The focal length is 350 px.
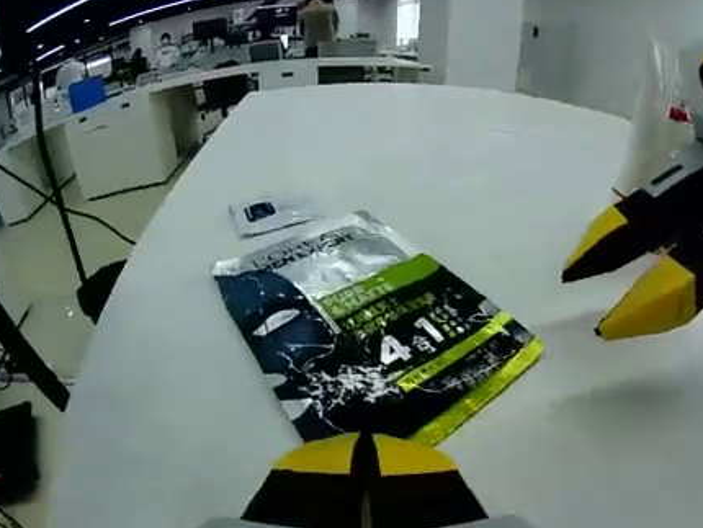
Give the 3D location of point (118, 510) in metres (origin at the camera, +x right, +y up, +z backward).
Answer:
(-0.092, -0.094, -0.084)

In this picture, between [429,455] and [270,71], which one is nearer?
[429,455]

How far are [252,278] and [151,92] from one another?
7.905 feet

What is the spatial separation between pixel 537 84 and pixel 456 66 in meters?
1.083

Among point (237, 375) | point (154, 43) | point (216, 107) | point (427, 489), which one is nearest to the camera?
point (427, 489)

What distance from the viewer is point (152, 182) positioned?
218.5cm

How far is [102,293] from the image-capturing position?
0.827m

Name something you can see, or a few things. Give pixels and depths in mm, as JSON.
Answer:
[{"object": "flat sachet pack", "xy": [370, 337], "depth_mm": 159}]

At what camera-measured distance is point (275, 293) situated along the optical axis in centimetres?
18.5

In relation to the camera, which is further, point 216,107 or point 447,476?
point 216,107

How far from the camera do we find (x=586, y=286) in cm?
18.7

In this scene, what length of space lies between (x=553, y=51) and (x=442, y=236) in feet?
11.075

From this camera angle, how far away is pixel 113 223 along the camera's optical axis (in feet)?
5.887

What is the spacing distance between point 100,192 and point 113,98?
72.6 cm

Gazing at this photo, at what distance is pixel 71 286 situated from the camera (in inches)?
52.61

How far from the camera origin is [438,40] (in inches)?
89.08

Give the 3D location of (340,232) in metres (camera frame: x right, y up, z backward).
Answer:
(-0.007, 0.021, -0.234)

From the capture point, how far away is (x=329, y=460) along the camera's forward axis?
0.084 meters
